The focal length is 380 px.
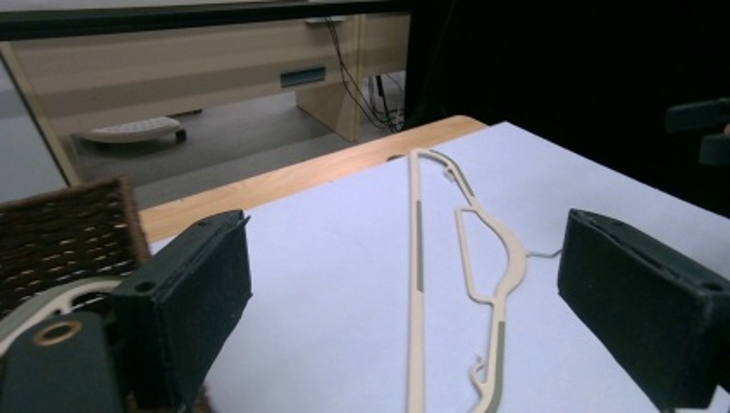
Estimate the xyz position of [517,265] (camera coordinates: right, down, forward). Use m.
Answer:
(0.163, 0.064, 0.400)

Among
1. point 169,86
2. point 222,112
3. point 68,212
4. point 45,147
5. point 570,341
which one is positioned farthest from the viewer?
point 222,112

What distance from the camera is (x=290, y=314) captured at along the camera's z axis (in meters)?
0.338

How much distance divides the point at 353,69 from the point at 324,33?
0.217 metres

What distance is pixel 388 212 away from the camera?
466 mm

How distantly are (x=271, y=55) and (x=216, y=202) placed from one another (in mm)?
1115

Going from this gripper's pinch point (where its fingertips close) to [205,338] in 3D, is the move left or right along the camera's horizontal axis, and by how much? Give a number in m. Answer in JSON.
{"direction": "left", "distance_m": 0.042}

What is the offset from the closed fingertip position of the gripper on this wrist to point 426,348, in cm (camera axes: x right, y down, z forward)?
(4.2, 11.4, 20.4)

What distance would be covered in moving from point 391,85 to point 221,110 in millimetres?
981

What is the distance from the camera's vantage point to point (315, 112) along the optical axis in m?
2.054

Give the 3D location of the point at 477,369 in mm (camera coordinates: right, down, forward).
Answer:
(91, 132, 302)

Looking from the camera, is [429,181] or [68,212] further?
[429,181]

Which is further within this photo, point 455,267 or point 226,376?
point 455,267

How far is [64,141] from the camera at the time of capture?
1.239 meters

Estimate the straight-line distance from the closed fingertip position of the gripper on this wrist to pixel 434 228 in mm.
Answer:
342

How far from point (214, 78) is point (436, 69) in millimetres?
835

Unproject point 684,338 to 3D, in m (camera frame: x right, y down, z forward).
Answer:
(0.054, 0.023, 0.063)

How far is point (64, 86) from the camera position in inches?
44.08

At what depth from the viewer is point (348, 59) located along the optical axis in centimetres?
163.4

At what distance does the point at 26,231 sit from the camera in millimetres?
269

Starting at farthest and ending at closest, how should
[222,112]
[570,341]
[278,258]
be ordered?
[222,112] > [278,258] > [570,341]

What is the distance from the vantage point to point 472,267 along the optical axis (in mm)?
398

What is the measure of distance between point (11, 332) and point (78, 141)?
6.196 feet

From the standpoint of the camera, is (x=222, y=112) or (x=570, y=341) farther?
(x=222, y=112)

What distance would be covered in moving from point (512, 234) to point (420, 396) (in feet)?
0.771

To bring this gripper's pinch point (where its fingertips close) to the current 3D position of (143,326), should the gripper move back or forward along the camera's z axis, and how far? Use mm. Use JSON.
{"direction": "back", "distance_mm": 53}

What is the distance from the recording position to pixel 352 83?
1714mm
